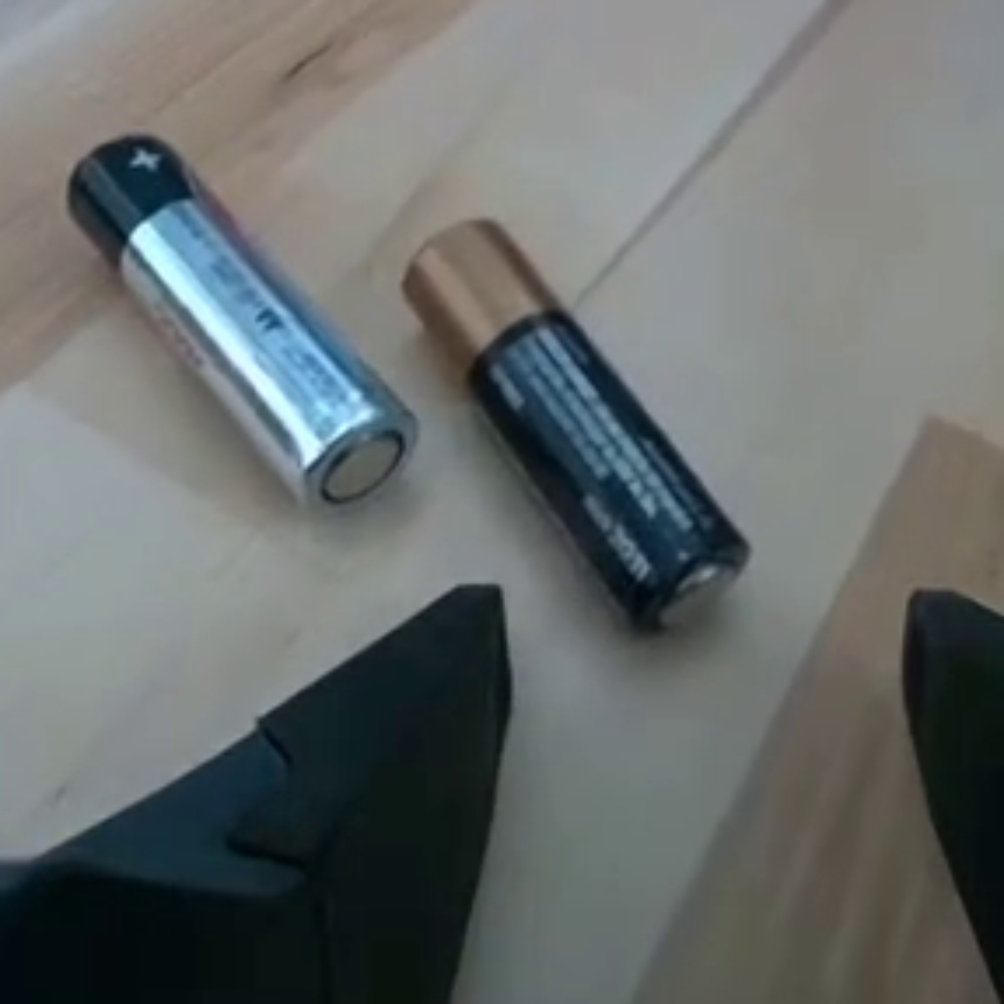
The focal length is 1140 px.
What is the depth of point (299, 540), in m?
0.11
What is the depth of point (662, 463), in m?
0.11
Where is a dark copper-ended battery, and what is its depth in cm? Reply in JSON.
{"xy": [617, 484], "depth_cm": 11.0}
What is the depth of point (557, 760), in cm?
10.5
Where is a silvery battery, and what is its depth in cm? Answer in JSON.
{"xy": [316, 407], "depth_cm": 11.1}
